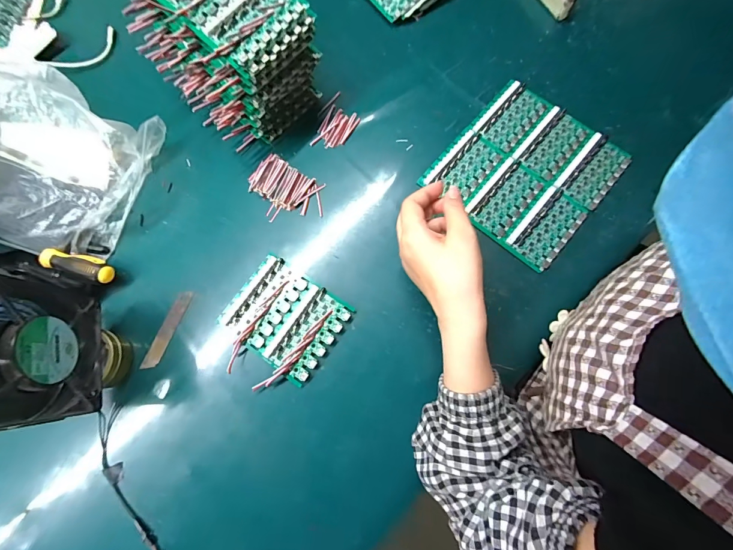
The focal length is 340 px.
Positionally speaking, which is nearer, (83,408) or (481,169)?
(83,408)

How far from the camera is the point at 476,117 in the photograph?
0.450m

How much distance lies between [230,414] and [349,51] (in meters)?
0.500

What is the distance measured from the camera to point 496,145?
1.443ft

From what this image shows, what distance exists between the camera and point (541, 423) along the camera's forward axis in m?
0.373

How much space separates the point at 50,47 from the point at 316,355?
568mm

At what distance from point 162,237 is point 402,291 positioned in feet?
1.018

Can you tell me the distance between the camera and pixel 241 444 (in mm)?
364

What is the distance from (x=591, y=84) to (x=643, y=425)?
463mm

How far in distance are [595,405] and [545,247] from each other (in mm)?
223

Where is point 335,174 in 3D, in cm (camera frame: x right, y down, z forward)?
(-4.0, -13.1, 43.8)

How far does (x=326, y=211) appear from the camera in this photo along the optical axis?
1.405ft

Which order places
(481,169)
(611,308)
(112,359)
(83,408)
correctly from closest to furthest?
1. (611,308)
2. (83,408)
3. (112,359)
4. (481,169)

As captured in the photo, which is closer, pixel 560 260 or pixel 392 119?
pixel 560 260

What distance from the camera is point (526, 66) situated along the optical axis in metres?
0.467

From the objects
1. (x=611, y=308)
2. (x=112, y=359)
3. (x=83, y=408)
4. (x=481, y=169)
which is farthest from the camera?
(x=481, y=169)

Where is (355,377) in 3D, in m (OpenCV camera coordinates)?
(-0.013, 0.115, 0.378)

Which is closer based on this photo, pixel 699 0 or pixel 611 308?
pixel 611 308

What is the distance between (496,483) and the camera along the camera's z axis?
0.290 m

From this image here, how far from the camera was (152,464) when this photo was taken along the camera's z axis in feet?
1.171

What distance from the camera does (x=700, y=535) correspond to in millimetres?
141

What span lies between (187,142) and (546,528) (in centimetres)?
55.7

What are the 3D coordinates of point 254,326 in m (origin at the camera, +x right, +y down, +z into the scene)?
(-0.129, 0.059, 0.387)
